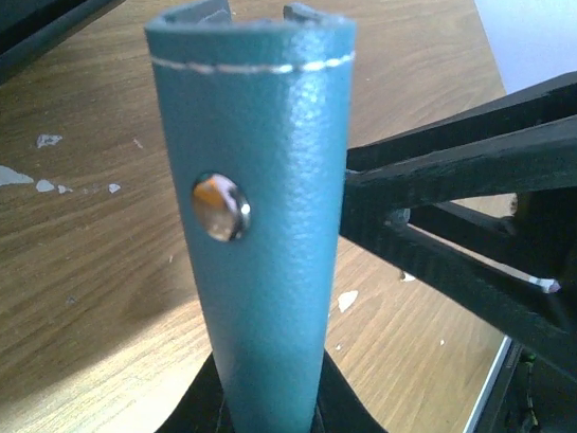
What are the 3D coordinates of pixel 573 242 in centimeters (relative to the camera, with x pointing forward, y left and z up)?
(10.2, -6.8, -0.6)

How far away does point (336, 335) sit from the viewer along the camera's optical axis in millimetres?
219

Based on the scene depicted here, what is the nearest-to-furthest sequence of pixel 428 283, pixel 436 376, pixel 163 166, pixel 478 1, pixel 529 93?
1. pixel 428 283
2. pixel 529 93
3. pixel 163 166
4. pixel 436 376
5. pixel 478 1

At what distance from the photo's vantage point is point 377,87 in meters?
0.293

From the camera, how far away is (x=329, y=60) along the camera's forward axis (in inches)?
1.51

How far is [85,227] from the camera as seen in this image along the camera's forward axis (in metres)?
0.140

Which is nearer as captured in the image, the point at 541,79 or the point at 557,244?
the point at 557,244

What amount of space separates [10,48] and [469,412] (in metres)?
0.340

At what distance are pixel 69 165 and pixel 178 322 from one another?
0.070 meters

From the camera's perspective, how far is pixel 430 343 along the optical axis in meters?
0.283

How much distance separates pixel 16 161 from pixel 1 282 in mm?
38

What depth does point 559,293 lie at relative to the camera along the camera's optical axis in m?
0.104

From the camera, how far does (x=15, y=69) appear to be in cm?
10.6

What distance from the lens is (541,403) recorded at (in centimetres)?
33.2

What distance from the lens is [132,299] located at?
0.483ft

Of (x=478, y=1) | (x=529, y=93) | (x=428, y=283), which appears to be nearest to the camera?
(x=428, y=283)

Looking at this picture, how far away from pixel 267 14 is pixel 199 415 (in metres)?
0.215

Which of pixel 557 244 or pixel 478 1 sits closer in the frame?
pixel 557 244

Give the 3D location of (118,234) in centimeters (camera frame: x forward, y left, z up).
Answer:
(14.7, 6.2, -0.6)

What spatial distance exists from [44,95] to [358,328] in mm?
186

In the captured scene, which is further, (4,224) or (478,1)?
(478,1)

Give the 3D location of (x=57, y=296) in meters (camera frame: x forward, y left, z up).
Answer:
(0.130, 0.074, -0.026)

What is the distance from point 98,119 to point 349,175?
96 millimetres
